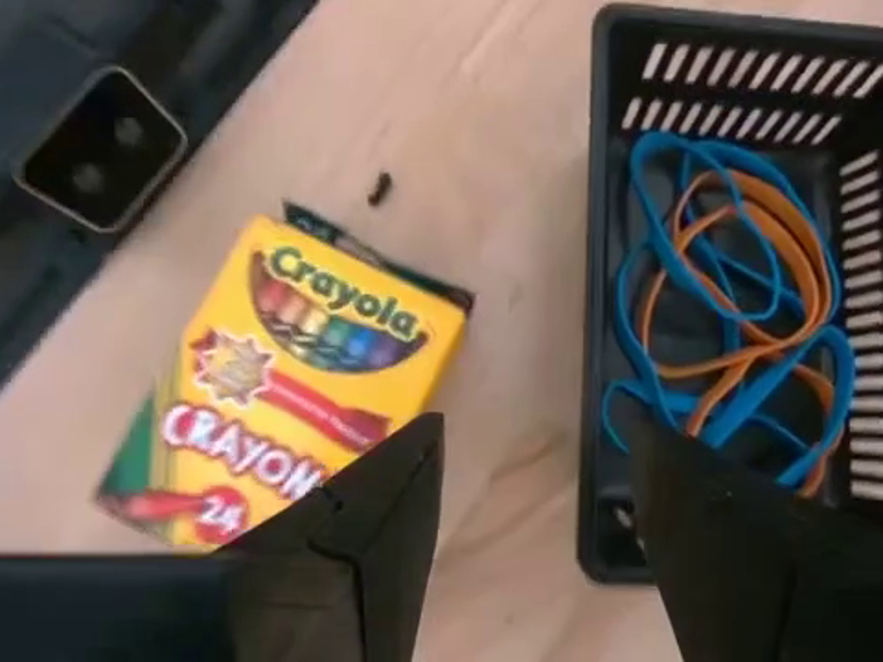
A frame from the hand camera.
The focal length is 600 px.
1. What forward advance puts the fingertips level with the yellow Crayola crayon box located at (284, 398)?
about 6.0 cm
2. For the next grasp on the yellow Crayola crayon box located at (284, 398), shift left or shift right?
left
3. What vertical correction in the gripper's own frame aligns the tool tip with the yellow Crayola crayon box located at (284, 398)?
2.3 cm down
